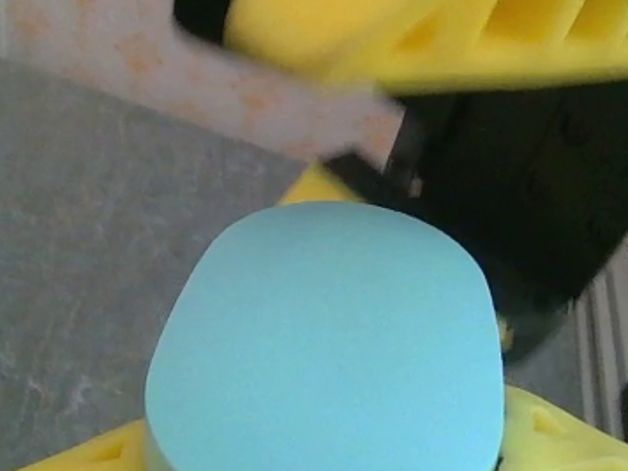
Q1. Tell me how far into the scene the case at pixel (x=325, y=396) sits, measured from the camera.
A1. 7.1 cm

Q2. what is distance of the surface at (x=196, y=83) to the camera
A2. 76.3 cm

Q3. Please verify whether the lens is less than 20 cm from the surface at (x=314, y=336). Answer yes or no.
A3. yes

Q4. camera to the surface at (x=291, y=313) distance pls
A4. 8.0 cm

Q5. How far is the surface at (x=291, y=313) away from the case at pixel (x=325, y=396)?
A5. 1.2 cm

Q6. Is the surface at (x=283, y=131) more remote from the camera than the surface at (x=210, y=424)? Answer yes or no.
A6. yes

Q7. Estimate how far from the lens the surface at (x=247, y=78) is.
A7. 74.3 cm

